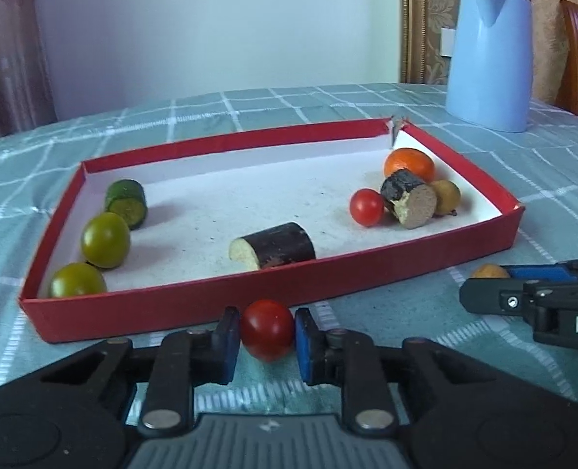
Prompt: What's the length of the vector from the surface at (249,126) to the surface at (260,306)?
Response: 13.6 inches

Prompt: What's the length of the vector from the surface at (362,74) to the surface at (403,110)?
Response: 25.6 inches

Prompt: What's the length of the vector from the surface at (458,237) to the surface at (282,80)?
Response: 40.8 inches

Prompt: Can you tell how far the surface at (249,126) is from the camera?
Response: 17.6 inches

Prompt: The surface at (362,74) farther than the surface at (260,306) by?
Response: 36.6 inches

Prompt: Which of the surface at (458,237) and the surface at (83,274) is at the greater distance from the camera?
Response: The surface at (458,237)

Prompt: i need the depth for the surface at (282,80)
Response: 43.2 inches

